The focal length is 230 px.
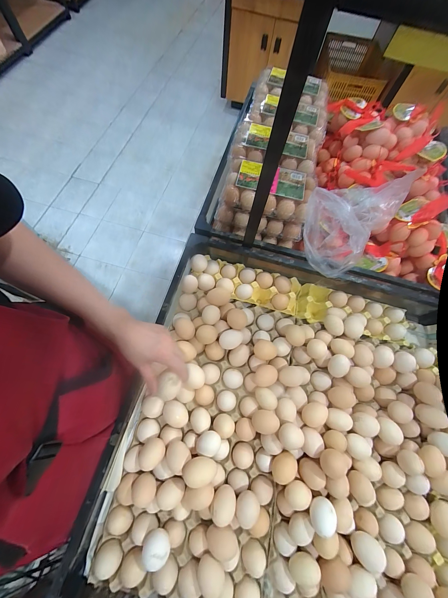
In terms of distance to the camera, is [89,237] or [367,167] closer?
[367,167]

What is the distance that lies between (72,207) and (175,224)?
704 mm

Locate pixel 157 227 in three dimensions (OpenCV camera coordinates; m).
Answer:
(-0.450, -0.477, 1.569)

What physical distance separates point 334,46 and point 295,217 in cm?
194.1

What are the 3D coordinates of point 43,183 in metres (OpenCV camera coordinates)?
(-1.241, -0.798, 1.609)

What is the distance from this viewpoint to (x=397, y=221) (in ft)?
1.858

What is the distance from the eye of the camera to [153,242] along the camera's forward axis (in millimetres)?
1530

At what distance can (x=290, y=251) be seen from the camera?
57.8cm

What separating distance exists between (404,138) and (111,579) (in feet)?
3.943

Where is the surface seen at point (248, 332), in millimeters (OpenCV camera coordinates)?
(57, 79, 553)

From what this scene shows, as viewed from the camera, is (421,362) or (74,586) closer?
(74,586)

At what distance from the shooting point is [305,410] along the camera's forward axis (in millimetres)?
486

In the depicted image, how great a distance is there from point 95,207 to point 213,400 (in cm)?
161.9

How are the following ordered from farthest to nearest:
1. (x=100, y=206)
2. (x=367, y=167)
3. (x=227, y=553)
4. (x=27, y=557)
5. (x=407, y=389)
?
(x=100, y=206), (x=367, y=167), (x=407, y=389), (x=227, y=553), (x=27, y=557)

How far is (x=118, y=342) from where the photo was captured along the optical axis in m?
0.367

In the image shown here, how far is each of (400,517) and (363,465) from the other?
0.113 metres

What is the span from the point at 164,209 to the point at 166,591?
165.2 centimetres

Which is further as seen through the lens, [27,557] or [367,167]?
[367,167]

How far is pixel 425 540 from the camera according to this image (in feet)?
1.386

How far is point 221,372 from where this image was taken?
527 millimetres

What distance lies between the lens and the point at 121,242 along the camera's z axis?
152.0 cm

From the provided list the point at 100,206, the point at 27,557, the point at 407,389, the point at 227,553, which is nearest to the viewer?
the point at 27,557

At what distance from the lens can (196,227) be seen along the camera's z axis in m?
0.593
